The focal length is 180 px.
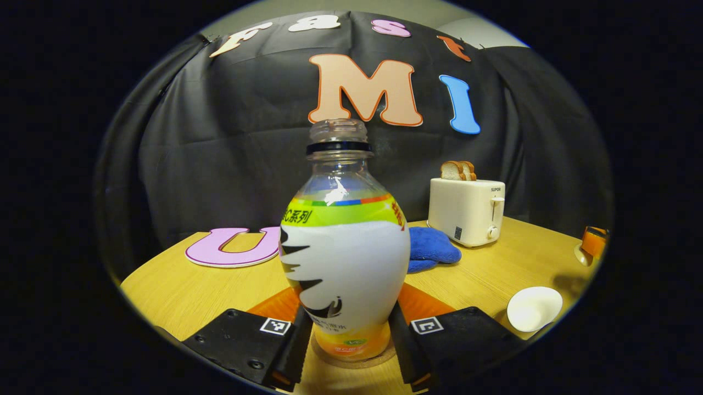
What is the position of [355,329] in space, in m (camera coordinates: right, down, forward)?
(0.000, 0.095, 0.084)

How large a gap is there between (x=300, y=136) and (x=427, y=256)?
0.467 m

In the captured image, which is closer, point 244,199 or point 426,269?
point 426,269

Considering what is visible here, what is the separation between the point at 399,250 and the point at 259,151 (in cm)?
51.4

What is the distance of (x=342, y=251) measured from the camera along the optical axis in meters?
0.068

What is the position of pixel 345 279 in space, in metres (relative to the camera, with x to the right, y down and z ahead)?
(-0.004, 0.039, 0.069)

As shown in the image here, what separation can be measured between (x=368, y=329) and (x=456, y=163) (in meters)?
0.411

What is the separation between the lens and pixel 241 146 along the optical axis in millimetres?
429

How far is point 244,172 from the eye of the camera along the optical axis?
451mm

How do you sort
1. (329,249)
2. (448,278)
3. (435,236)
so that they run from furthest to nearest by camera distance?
1. (435,236)
2. (448,278)
3. (329,249)

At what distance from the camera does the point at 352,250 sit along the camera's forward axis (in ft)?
0.223

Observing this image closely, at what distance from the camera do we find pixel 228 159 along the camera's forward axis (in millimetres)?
429

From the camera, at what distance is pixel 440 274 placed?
237 mm

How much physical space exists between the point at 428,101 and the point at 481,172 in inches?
15.16

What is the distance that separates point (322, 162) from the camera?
8.4cm

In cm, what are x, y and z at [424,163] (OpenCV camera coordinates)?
(23.6, -14.1, 55.0)

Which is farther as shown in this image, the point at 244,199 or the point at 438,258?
the point at 244,199

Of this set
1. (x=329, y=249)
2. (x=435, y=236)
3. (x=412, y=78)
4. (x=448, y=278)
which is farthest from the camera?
(x=412, y=78)

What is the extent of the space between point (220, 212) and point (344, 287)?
0.584 metres

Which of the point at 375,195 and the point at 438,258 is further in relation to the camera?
the point at 438,258

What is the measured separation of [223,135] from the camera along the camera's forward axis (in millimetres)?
404

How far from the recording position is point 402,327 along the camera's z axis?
67mm
